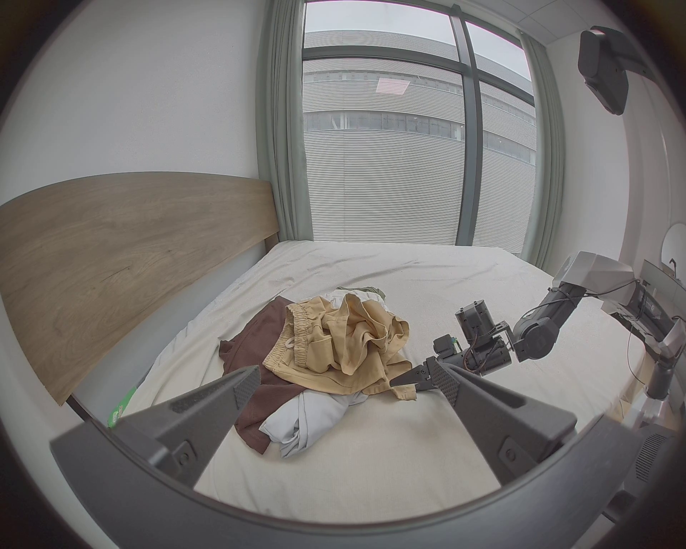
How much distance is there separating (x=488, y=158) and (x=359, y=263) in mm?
1464

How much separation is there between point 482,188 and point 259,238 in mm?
1774

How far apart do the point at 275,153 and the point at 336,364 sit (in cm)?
139.8

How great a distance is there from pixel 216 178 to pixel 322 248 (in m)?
0.745

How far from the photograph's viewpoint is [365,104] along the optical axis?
1.124 m

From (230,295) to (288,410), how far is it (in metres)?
0.537

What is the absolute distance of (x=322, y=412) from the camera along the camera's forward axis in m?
0.256

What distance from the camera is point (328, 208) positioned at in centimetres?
144.5

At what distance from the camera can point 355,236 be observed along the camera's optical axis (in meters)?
1.525

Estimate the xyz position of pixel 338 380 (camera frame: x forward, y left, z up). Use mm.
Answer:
(303, 7, -189)

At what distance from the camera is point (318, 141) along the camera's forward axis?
125.0 centimetres

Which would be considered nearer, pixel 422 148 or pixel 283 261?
pixel 283 261

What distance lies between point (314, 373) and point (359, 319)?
0.134 meters

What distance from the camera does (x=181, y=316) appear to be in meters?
0.501

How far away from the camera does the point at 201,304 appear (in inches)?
23.90

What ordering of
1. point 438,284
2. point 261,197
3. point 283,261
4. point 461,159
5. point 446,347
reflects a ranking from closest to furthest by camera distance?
point 446,347 → point 438,284 → point 283,261 → point 261,197 → point 461,159

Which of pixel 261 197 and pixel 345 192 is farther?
pixel 345 192

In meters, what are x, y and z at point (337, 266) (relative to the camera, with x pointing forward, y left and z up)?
(0.941, 0.028, 0.044)

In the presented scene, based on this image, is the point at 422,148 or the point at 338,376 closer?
the point at 338,376

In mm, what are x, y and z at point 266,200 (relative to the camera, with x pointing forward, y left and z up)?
(1180, 532, 515)

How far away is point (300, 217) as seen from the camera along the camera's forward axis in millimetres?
1349

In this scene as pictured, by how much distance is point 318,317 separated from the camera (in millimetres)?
381

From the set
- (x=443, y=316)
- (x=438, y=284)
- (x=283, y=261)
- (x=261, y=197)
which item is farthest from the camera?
(x=261, y=197)
